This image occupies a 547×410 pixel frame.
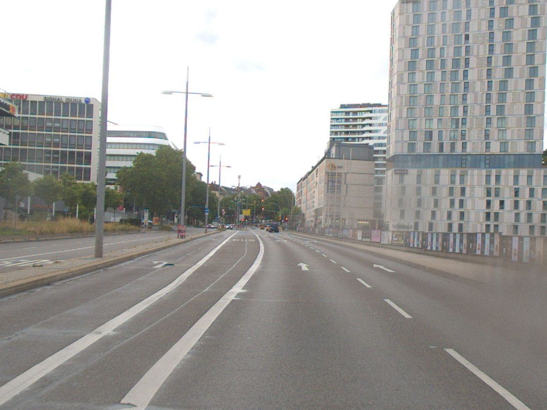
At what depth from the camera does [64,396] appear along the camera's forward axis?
635 centimetres

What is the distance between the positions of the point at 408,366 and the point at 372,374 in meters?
0.69

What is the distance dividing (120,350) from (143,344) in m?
0.41

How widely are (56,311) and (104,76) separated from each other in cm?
1575

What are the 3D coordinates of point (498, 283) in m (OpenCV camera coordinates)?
(6.24, 2.07, 18.65)

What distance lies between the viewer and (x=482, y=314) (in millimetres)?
12916

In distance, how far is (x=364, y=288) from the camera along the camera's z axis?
18.2m

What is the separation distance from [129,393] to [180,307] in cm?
698

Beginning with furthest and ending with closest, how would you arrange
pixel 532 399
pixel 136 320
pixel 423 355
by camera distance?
pixel 136 320 > pixel 423 355 > pixel 532 399

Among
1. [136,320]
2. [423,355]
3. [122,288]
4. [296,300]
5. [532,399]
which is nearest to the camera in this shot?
[532,399]

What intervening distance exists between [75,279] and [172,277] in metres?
2.93

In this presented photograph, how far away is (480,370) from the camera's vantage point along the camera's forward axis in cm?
762

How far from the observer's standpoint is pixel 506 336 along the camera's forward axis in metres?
10.3

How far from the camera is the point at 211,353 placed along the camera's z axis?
28.2ft

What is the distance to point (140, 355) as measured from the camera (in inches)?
332

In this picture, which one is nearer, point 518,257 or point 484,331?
point 484,331

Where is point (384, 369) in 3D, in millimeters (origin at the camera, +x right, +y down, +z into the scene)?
(1249, 1768, 7659)

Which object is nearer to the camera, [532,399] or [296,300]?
[532,399]

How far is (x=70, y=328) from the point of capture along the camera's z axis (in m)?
10.6

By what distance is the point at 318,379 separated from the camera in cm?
720

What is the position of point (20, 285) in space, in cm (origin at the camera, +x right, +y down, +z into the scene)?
(-565, 173, 1578)

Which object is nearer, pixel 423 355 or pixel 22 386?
pixel 22 386

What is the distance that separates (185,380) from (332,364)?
180cm
